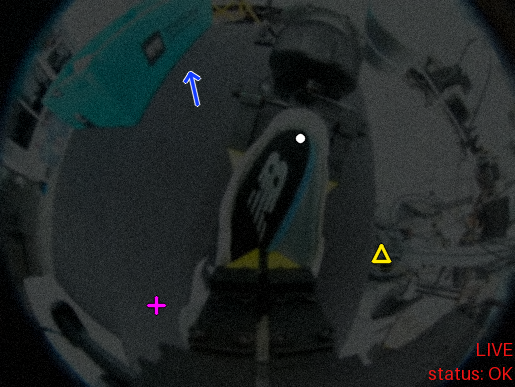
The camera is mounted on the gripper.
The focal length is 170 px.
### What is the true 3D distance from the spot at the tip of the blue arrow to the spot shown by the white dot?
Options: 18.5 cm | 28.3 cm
28.3 cm

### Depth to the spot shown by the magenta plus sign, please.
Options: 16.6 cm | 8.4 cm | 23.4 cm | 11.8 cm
16.6 cm

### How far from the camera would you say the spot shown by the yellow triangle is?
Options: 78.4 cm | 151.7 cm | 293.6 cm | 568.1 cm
78.4 cm

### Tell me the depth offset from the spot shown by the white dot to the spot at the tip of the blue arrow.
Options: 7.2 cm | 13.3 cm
13.3 cm

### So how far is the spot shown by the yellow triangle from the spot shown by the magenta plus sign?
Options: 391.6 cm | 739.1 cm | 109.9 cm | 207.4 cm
109.9 cm

